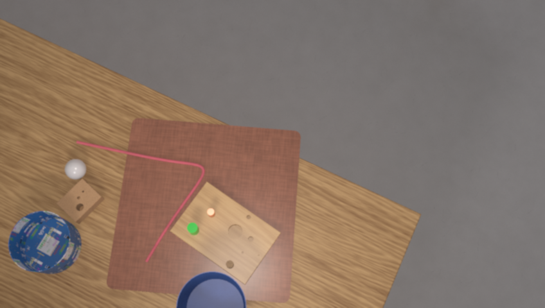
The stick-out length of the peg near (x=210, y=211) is 26 mm.
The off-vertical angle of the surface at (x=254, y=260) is 90°.
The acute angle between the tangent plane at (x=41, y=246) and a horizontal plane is 0°.
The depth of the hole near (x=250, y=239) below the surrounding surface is 8 mm.
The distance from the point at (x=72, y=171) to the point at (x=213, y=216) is 305 mm.
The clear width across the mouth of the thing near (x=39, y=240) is 114 mm.
